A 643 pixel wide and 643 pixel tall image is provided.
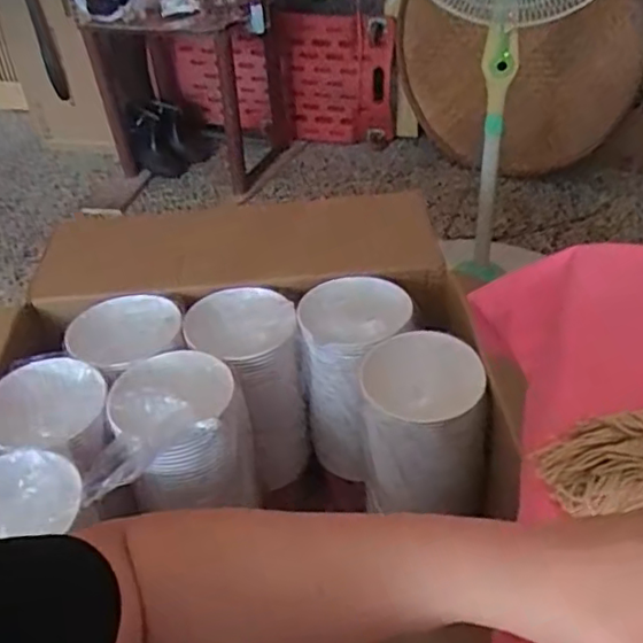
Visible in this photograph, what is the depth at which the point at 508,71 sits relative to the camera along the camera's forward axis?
1.449m

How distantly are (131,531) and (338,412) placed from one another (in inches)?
28.05

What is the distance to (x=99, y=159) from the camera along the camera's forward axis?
2.528 m

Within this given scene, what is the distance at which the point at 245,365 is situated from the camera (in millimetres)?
983

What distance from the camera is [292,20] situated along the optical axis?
2314mm

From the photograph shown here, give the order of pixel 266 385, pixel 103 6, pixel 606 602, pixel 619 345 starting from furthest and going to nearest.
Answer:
pixel 103 6, pixel 266 385, pixel 619 345, pixel 606 602

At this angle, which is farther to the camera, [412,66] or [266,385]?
[412,66]

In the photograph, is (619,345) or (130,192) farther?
(130,192)

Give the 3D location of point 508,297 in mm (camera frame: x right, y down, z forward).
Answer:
(165, -21, 616)

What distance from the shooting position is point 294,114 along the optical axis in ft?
8.295

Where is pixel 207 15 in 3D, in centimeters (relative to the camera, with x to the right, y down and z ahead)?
(-33.6, -90.0, 201.2)

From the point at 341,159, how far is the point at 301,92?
0.306 metres

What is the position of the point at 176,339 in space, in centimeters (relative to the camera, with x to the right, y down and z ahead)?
(-20.9, 2.5, 100.3)

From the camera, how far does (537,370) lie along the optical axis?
0.528 meters

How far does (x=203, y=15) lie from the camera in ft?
6.647

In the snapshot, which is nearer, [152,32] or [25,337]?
[25,337]

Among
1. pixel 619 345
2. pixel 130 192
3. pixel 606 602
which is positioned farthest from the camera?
pixel 130 192

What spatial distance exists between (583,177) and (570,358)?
1.815 meters

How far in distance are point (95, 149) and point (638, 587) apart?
2664mm

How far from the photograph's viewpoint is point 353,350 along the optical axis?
0.988m

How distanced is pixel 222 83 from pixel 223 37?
0.264m

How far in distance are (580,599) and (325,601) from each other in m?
0.105

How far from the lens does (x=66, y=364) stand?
99.0cm
